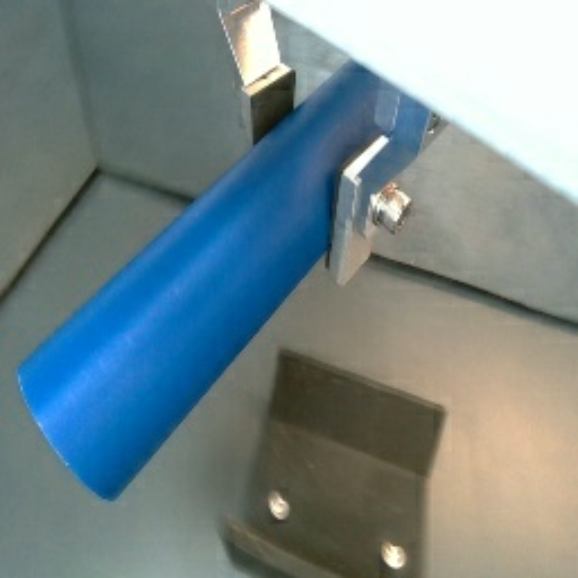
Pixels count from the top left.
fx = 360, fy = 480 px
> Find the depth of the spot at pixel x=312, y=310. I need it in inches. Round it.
Approximately 13 inches
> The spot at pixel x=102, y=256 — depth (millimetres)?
Approximately 339 millimetres
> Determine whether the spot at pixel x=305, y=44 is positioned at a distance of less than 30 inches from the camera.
Yes
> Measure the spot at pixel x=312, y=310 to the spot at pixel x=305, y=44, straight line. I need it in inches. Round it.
Approximately 8 inches
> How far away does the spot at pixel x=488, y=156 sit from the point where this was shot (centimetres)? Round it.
Approximately 32 centimetres
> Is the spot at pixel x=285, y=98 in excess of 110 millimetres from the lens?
Yes
